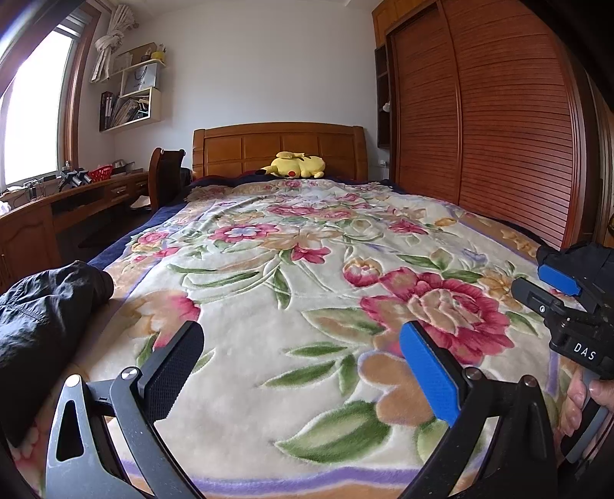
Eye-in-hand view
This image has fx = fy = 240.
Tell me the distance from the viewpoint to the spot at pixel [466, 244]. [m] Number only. 0.562
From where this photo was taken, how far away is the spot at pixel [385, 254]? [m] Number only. 0.531
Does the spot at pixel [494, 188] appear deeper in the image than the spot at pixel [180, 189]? no
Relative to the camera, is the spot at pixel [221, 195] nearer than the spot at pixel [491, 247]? no
